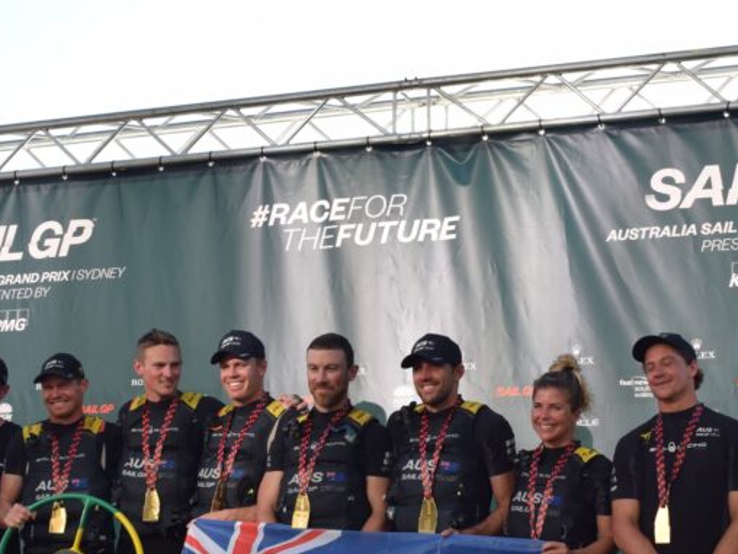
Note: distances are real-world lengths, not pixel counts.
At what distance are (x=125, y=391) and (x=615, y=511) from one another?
3286 millimetres

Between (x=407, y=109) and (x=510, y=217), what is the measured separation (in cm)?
81

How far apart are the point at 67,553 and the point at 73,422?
0.68m

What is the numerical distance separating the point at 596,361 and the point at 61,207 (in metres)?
3.20

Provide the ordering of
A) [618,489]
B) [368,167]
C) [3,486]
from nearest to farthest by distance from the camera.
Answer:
[618,489] < [3,486] < [368,167]

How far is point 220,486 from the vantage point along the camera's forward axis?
554 centimetres

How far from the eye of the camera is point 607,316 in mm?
6360

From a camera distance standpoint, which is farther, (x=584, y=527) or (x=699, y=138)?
(x=699, y=138)

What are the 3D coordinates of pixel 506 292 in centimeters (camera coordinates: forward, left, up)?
(656, -69, -8)

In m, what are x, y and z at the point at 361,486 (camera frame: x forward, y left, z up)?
(5.22, 0.03, -0.84)

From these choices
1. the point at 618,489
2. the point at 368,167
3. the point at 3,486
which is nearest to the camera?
the point at 618,489

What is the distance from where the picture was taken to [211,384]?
7.00m

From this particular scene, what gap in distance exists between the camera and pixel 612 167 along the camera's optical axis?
6.51 m

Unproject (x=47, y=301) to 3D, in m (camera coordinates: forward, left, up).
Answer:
(7.44, 1.80, -0.14)

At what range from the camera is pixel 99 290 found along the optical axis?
736cm

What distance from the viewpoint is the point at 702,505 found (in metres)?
4.68

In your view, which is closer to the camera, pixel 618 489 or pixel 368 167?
pixel 618 489

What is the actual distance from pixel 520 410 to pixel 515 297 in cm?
57

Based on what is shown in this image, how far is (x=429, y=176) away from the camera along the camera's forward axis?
22.4ft

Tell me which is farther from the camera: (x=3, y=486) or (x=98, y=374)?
(x=98, y=374)

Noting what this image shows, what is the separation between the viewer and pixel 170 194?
7339mm

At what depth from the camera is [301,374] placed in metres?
6.86

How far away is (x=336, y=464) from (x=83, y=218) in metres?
2.91
